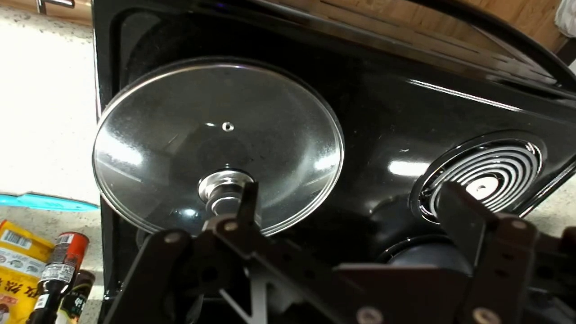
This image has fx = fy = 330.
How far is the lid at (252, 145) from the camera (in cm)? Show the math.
Physical span ≈ 25.4 cm
Endpoints: (94, 146), (343, 145)
Span in the image = √((343 − 94)² + (146 − 145)²) = 249 px
Distance from the camera = focal length × physical span ÷ span in the image = 330 × 25.4 ÷ 249 = 33.7 cm
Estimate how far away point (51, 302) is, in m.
0.50
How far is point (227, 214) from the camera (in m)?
0.33
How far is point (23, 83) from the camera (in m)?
0.39
